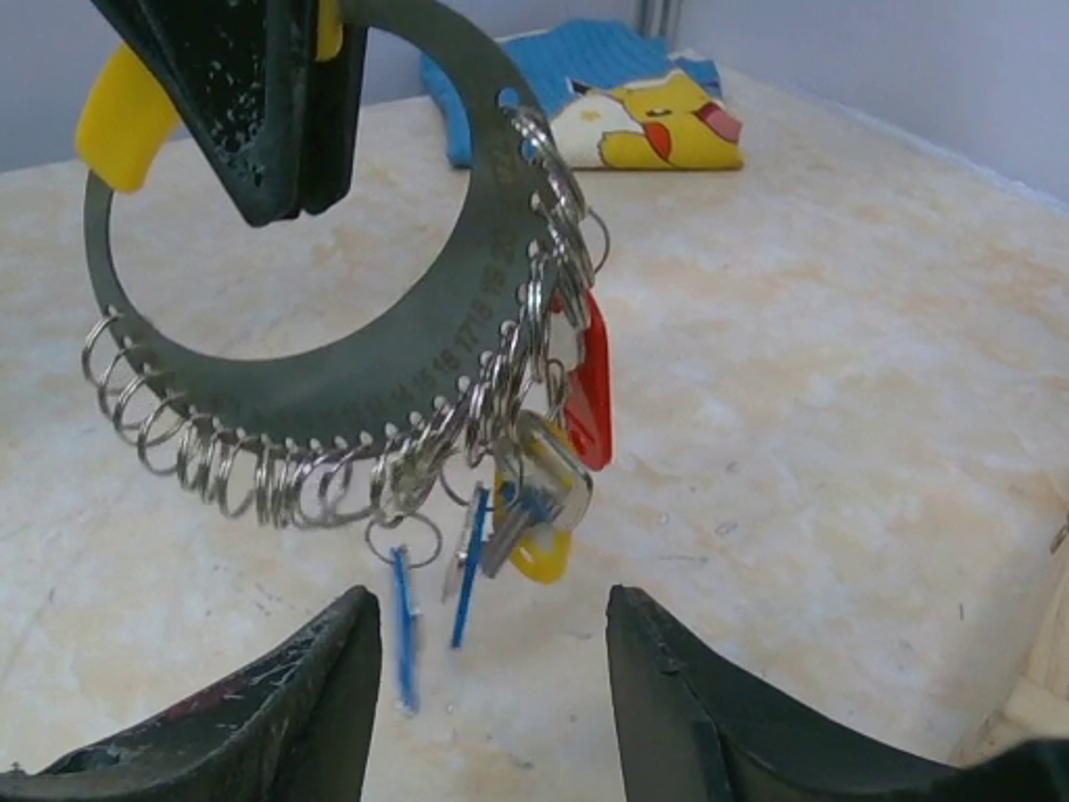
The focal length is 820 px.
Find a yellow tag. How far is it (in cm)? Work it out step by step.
Pixel: (128, 122)
Opposite edges: (88, 99), (164, 142)
Size in pixels = √((164 − 88)² + (142 − 99)²) = 87 px
Real size ≈ 1.6 cm
Distance from the camera = focal length × real size / size in pixels = 820 × 1.6 / 87 = 15.1 cm
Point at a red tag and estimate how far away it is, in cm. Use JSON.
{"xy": [591, 383], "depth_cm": 15.9}
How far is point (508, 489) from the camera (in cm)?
16.2
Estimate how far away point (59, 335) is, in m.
0.42
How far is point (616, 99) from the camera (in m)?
0.59
